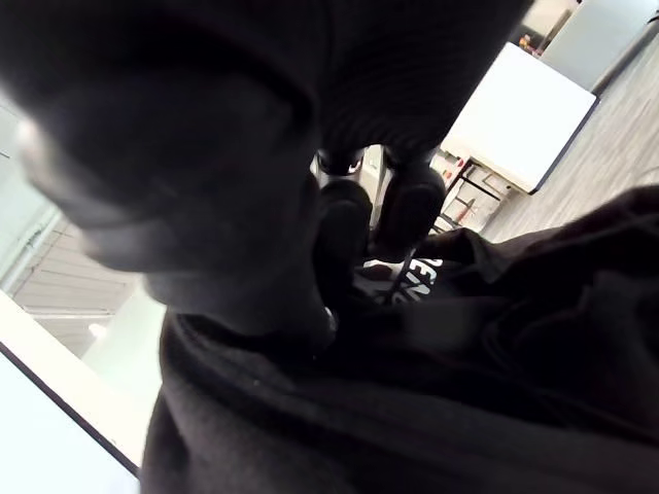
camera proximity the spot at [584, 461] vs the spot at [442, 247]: spot at [584, 461]
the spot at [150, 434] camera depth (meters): 0.081
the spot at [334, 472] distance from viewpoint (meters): 0.058
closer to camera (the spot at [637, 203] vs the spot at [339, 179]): spot at [339, 179]
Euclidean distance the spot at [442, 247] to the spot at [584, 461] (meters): 0.092
